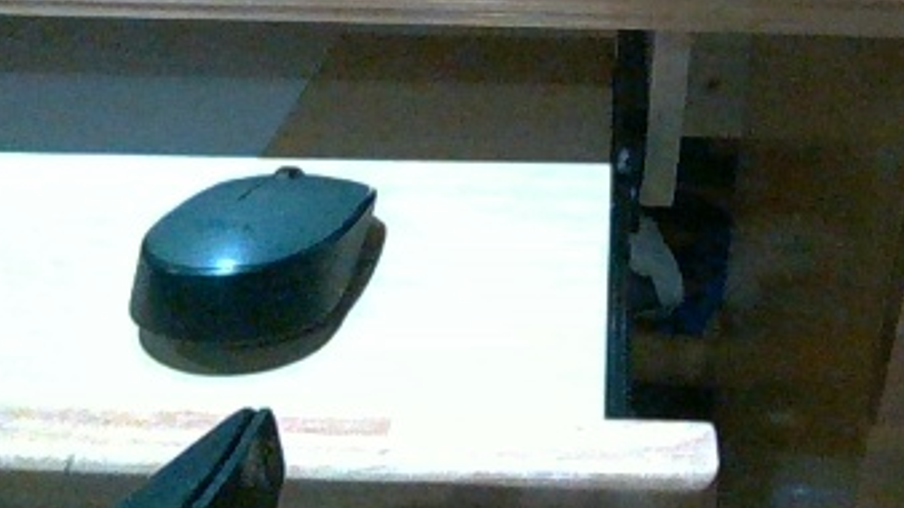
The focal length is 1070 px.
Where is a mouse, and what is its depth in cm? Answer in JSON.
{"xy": [258, 258], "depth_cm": 29.5}
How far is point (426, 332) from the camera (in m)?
0.309
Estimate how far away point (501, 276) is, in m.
0.337
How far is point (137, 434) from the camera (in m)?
0.230
